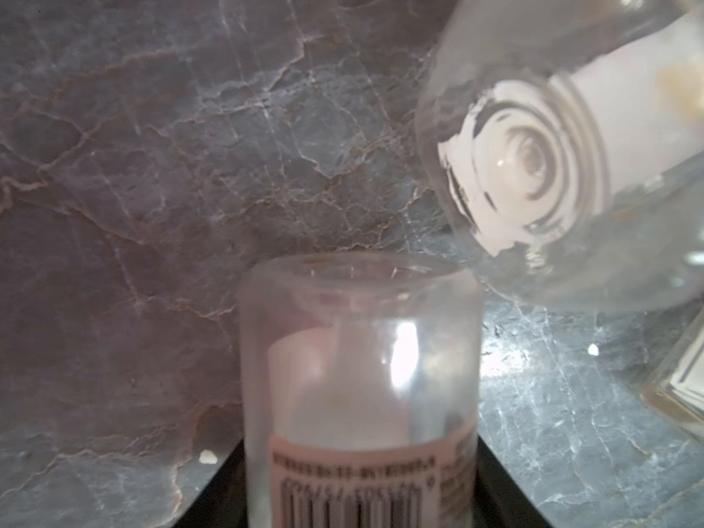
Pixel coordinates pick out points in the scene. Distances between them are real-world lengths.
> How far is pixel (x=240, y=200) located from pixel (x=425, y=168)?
~65mm
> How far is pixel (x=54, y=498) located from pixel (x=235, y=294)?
~99mm
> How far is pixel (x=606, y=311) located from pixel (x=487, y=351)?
~48mm
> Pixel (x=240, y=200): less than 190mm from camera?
yes
